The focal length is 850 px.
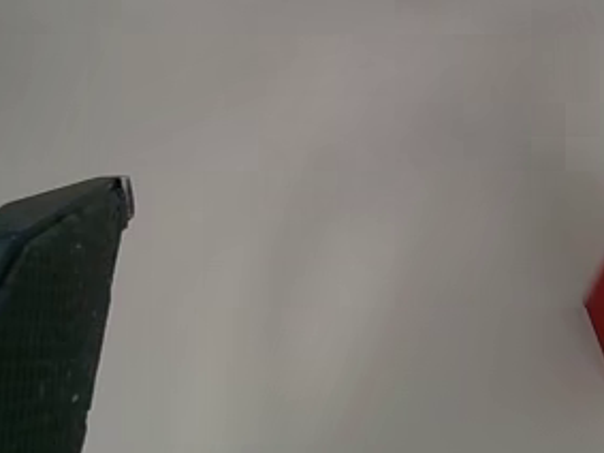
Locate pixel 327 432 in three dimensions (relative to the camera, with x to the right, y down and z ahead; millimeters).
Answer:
(6, 46, 197)

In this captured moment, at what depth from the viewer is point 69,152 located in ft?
0.808

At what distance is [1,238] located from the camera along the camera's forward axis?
7.8cm

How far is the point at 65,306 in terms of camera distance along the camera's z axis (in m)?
0.085

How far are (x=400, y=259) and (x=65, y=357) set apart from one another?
0.485 ft

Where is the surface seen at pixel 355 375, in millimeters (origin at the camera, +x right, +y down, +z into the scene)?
(13, 35, 206)

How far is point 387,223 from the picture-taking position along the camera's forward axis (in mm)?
231

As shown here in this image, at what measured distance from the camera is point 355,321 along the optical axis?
0.705 feet

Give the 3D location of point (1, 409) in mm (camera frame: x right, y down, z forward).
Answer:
(-23, 14, 71)

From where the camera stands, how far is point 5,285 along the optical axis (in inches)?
2.85

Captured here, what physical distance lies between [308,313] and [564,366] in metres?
0.065

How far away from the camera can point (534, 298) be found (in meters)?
0.219

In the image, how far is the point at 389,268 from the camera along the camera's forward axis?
22.3 centimetres

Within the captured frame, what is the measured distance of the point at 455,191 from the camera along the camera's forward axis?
9.35 inches
